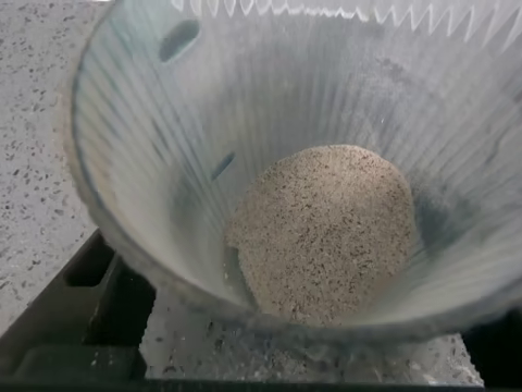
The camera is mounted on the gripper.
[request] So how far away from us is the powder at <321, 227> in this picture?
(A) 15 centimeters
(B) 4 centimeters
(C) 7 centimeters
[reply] A
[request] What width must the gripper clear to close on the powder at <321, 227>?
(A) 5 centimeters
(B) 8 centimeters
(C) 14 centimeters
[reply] B
